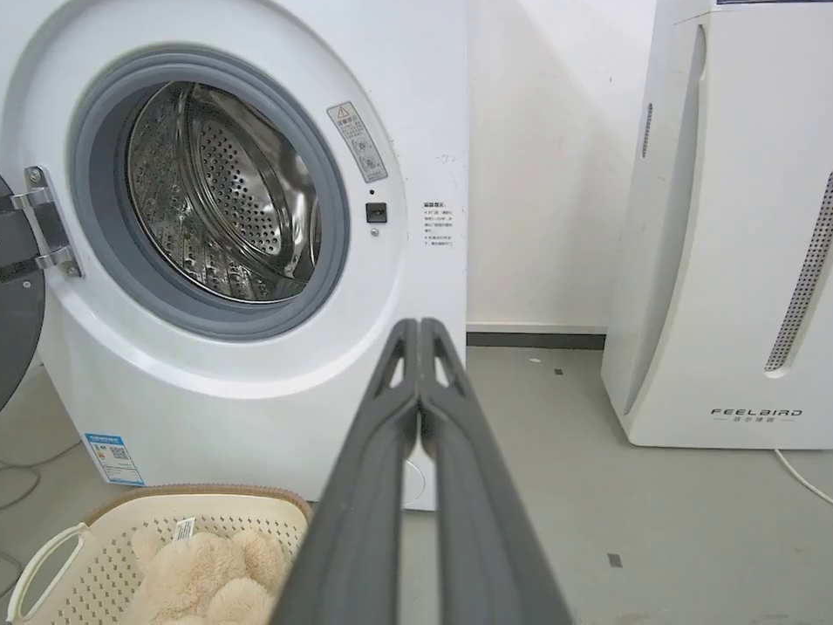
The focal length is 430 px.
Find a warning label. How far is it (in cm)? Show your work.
Location: (345, 117)
Edges: (338, 105), (379, 179)
Size in pixels = √((379 − 338)² + (179 − 105)²) = 85 px
Real size ≈ 8.0 cm
Depth = focal length × real size ÷ size in pixels = 430 × 8.0 ÷ 85 = 40.5 cm
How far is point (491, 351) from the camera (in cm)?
107.5
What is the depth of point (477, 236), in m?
0.957
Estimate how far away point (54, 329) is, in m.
0.571
